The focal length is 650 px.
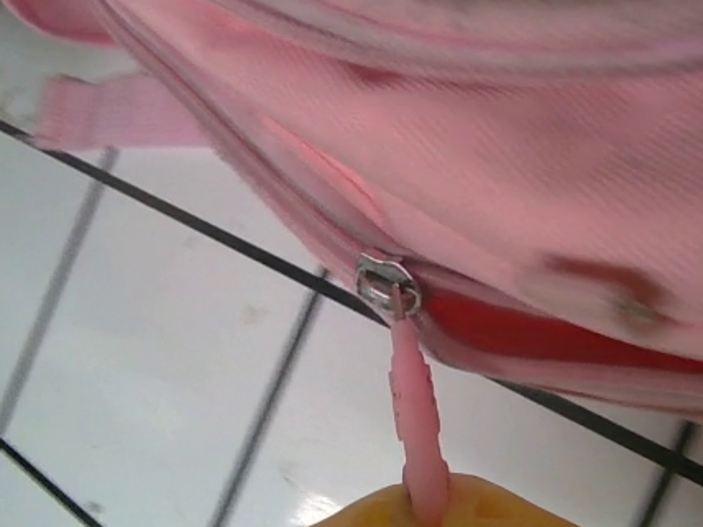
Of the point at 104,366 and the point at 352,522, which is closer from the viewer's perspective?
the point at 352,522

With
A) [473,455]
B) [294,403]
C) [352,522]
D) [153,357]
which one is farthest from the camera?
[153,357]

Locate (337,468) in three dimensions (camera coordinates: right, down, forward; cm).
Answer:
(-0.4, 5.4, 17.0)

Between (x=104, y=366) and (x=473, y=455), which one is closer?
(x=473, y=455)

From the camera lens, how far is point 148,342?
21.0 centimetres

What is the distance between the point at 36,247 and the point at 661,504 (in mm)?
219

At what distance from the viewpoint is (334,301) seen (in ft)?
0.588

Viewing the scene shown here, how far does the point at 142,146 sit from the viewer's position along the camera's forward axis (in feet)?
0.743

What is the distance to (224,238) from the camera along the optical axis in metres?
0.203

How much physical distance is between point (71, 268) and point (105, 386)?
4.5 cm

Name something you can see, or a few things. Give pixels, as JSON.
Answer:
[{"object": "metal slider", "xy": [386, 288]}]

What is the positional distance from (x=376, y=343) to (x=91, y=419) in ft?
0.348

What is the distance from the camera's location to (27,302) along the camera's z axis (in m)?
0.243

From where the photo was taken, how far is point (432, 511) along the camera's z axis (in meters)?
0.078

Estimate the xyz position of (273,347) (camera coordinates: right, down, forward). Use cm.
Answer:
(-2.2, 2.4, 18.7)

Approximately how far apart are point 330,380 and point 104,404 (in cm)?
8.5

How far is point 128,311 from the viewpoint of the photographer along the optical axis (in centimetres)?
21.7

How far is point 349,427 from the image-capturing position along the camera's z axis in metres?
0.171
